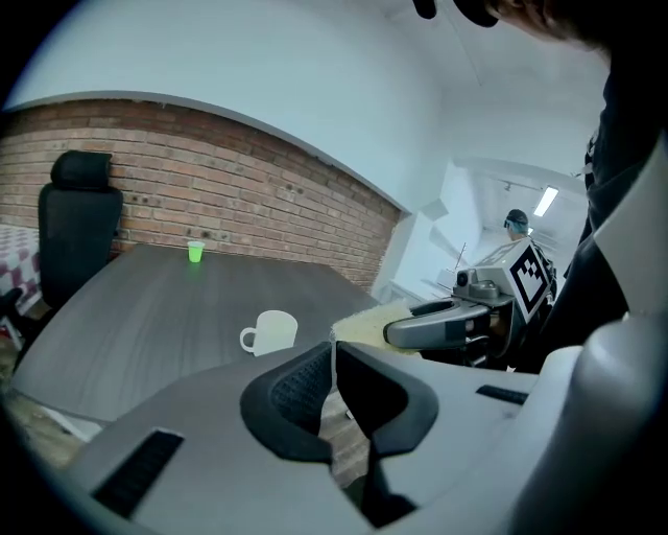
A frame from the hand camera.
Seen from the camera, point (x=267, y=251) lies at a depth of 95.5 cm.
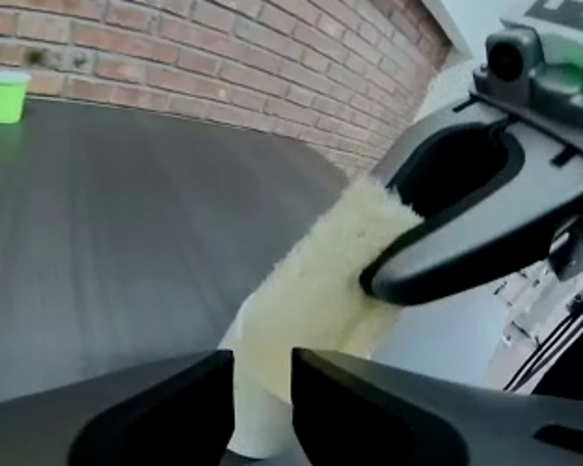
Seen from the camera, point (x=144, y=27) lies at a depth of 50.6 cm.
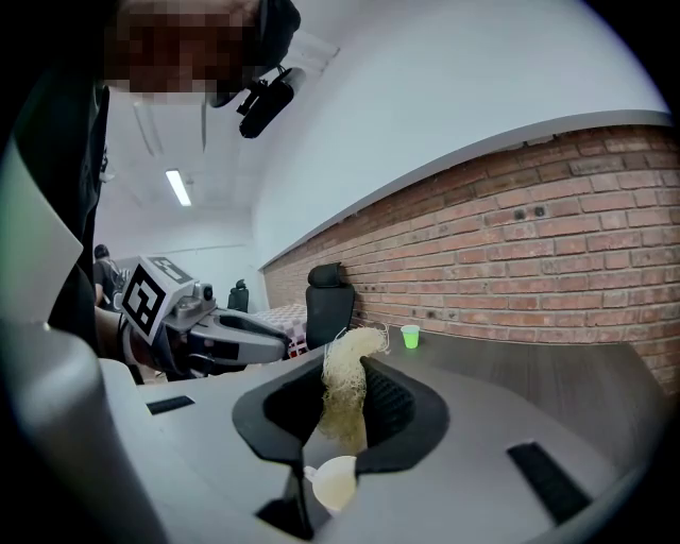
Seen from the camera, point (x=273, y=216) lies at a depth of 203.2 cm.
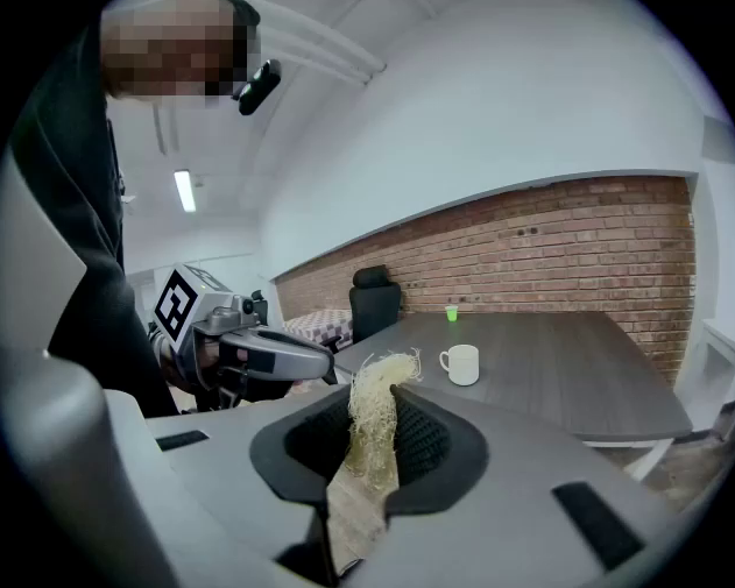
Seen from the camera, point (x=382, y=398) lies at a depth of 9.2 cm.
